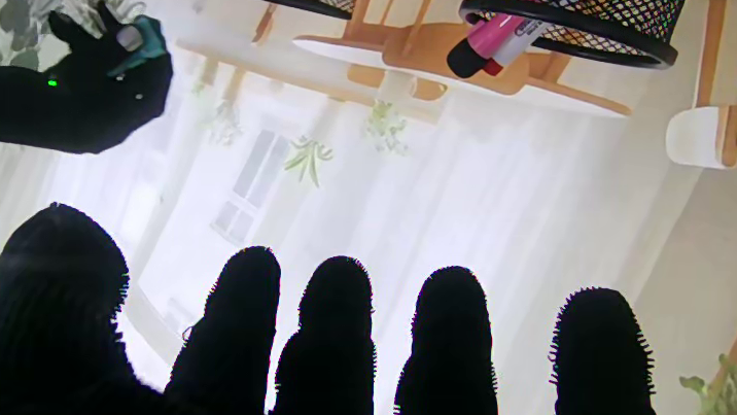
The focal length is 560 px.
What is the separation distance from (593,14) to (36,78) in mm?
362

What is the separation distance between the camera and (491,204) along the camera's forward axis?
1.745 feet

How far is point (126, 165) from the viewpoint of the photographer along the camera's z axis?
0.893m

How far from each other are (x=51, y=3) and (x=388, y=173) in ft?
2.809

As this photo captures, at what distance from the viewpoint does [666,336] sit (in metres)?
0.447

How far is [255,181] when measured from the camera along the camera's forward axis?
721 millimetres

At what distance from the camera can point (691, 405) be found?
17.03 inches

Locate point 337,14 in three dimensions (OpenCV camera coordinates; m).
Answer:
(-0.025, -0.150, 0.436)

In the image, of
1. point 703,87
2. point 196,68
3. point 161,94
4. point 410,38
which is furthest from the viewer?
point 196,68

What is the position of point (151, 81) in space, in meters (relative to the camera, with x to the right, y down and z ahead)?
(-0.168, -0.097, 0.419)

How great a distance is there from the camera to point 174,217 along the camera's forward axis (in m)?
0.816

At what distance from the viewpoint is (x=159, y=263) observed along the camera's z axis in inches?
31.79

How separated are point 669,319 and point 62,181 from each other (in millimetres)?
938

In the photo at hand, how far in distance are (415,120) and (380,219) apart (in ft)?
0.357

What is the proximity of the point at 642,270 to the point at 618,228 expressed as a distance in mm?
38

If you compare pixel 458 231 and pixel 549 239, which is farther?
pixel 458 231

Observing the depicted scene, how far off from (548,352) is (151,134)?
0.673m

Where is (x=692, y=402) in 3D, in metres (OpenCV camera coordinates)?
(0.233, 0.141, 0.432)

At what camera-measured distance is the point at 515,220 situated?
519 mm

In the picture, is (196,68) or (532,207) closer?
(532,207)

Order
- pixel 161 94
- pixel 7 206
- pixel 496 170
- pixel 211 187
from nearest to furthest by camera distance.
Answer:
pixel 161 94
pixel 496 170
pixel 211 187
pixel 7 206

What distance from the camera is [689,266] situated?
44.8cm
